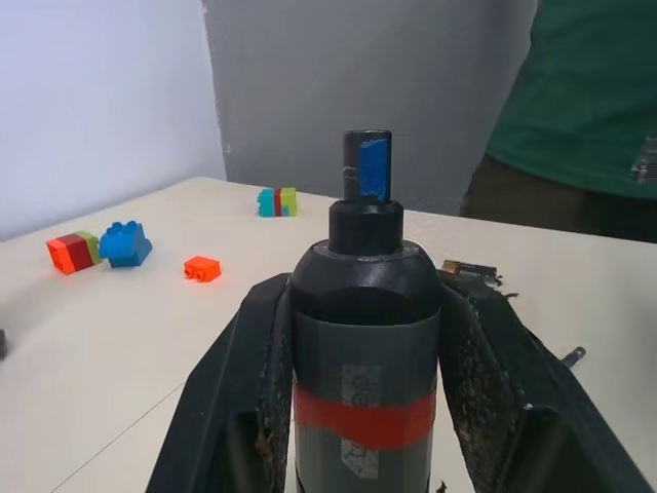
Between the spot at pixel (501,272) and the spot at pixel (364,220), the more distant from the lens is the spot at pixel (501,272).
In this image, the depth of the spot at pixel (419,395) is roughly 8.6 cm.
The distance between the lens and the spot at pixel (238,384) is 6.3 cm.
The range from the camera to the spot at pixel (232,336) is 7.1 cm.
The spot at pixel (501,272) and the spot at pixel (364,220) sit about 36.1 cm from each other.
The spot at pixel (382,350) sits 8.1 cm from the camera.
